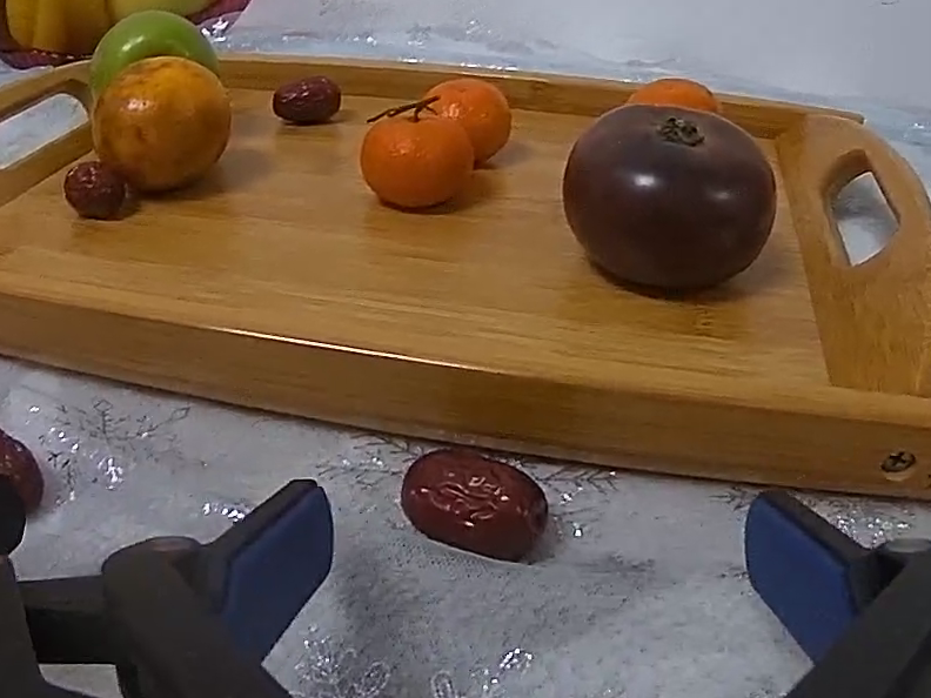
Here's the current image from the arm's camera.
- If the image is given a quarter turn counterclockwise, would the dark purple fruit located at (464, 499) end up above or below the dark round fruit located at (667, 192)?
[a] above
[b] below
- [b] below
- Would pulling the wooden tray located at (268, 287) to the left bring it closer to the centre of the photo?
[a] yes
[b] no
- [b] no
- If this image were shown on a transparent display and viewed from its back, is the dark purple fruit located at (464, 499) to the left or right of the dark round fruit located at (667, 192)?
[a] right
[b] left
- [a] right
- If you need the longer item, which of the dark purple fruit located at (464, 499) or the dark round fruit located at (667, 192) should you not choose?
[a] the dark round fruit
[b] the dark purple fruit
- [b] the dark purple fruit
- Suppose the wooden tray located at (268, 287) gets nudged to the left in the picture; would it end up more centred?
[a] yes
[b] no
- [b] no
